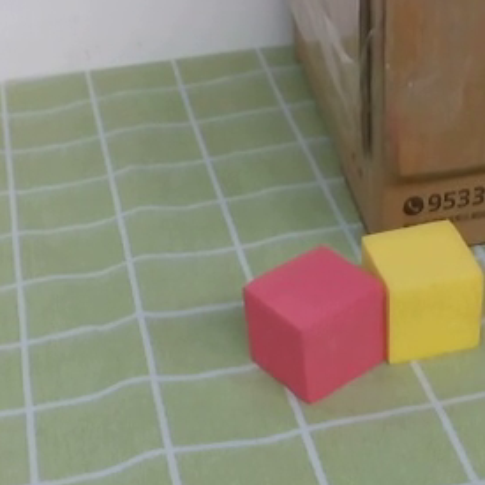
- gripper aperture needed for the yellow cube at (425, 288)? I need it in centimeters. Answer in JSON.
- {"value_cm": 3.6}
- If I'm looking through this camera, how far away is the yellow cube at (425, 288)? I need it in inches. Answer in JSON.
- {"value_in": 15.2}
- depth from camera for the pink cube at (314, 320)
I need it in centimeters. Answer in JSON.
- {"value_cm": 37.5}
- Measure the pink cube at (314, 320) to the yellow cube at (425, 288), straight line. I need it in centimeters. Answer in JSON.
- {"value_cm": 4.5}
